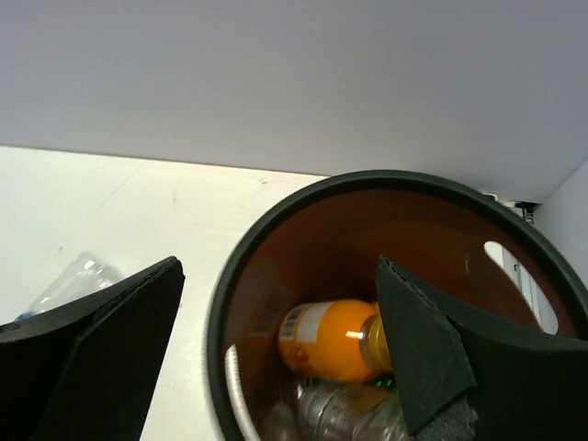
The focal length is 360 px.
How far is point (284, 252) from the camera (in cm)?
23.5
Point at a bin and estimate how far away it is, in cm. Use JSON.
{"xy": [386, 179], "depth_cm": 21.4}
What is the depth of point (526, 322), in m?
0.201
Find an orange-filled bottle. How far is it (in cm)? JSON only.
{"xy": [331, 343], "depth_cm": 25.0}
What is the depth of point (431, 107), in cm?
38.3
